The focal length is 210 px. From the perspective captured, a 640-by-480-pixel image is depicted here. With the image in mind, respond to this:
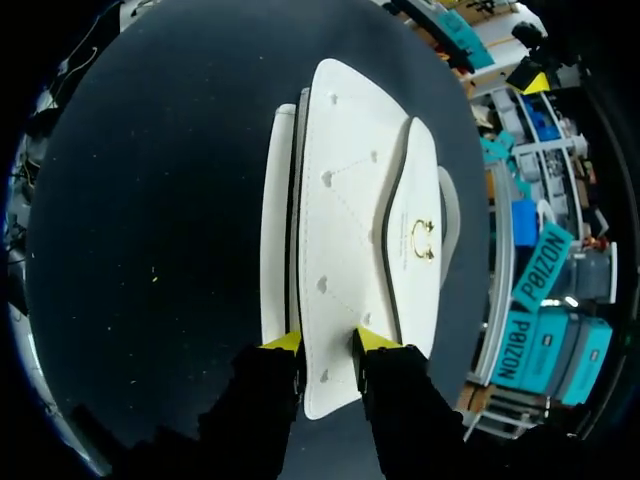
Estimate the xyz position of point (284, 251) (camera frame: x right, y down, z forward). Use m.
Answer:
(-0.031, 0.002, 0.137)

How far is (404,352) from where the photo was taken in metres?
0.074

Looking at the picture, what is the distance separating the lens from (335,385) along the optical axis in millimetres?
98

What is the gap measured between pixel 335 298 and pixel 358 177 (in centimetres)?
6.4

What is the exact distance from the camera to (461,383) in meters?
0.339

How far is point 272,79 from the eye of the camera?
5.02 inches

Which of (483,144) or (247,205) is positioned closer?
(247,205)

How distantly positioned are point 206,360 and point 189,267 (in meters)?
0.061

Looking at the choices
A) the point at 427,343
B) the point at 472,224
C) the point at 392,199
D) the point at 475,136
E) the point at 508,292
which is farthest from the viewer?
the point at 508,292

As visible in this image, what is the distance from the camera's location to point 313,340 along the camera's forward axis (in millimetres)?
90

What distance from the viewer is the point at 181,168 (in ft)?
0.326

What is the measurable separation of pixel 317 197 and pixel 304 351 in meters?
0.069

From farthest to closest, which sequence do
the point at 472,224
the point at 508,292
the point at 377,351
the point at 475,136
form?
the point at 508,292 > the point at 475,136 > the point at 472,224 > the point at 377,351

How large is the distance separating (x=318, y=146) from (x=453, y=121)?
1.243 ft

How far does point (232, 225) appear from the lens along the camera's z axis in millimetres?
119

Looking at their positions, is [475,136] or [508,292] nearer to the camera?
[475,136]

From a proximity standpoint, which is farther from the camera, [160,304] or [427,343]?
[427,343]

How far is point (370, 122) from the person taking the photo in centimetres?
11.4

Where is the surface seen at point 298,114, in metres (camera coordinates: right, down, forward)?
(-0.026, -0.106, 0.141)

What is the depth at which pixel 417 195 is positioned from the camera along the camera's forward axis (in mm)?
140

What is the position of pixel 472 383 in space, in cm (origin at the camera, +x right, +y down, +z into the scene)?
(64.0, 60.9, 65.6)

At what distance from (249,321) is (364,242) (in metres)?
0.087

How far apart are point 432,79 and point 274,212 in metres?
0.421
